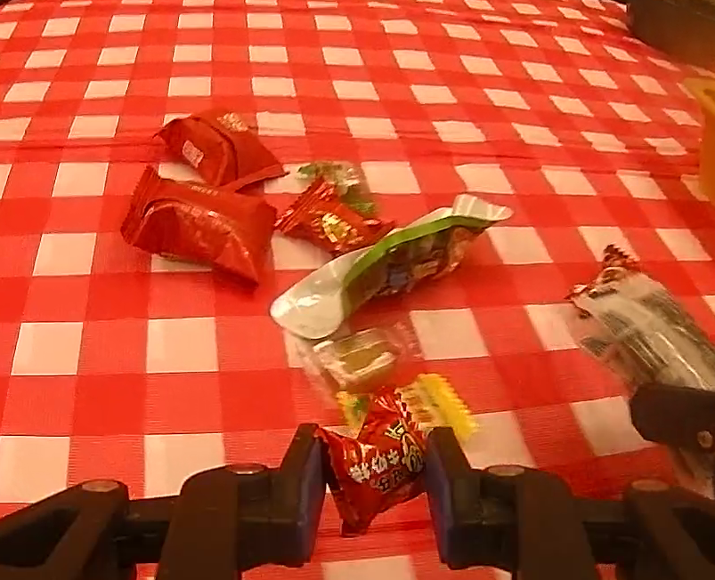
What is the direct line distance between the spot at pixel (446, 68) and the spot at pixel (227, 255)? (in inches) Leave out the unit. 11.0
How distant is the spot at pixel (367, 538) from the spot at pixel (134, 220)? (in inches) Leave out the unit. 6.3
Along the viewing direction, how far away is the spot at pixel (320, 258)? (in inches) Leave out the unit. 11.9
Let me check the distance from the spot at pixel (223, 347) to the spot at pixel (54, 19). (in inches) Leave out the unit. 14.8
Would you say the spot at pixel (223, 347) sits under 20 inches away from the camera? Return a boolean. True
